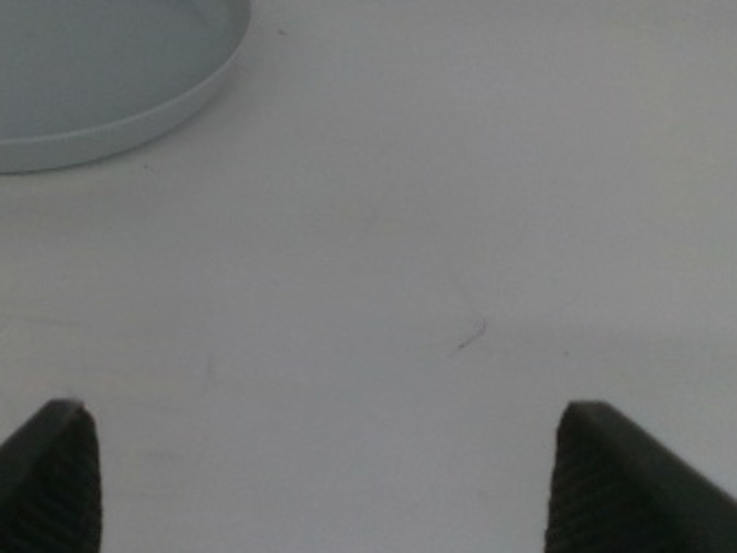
Input: how far till the fingertips are even with the grey-blue bowl at pixel (7, 27)
Output: 31.2cm
Input: Q: lateral offset of the grey-blue bowl at pixel (7, 27) from the end effector's fingertips.
Output: 12.2cm to the left
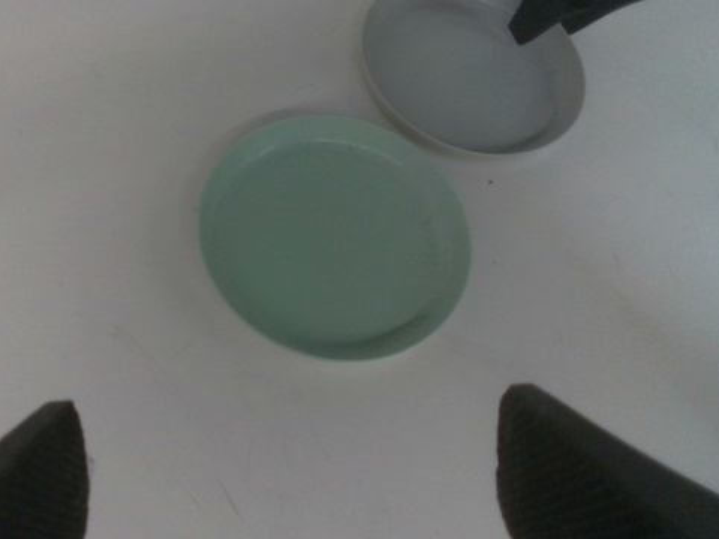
Input: how far till the fingertips are even with the mint green bowl at pixel (336, 237)
Output: 34.0cm
Input: Q: lateral offset of the mint green bowl at pixel (336, 237) from the end effector's fingertips.
Output: 3.9cm to the right
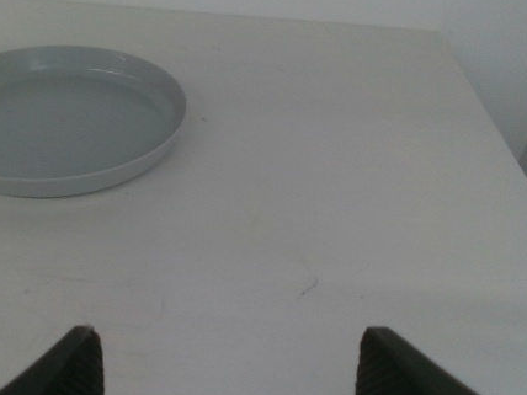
Input: how far till the fingertips are even with the grey-blue bowl at pixel (48, 117)
Output: 31.1cm
Input: Q: lateral offset of the grey-blue bowl at pixel (48, 117) from the end effector's fingertips.
Output: 12.3cm to the left
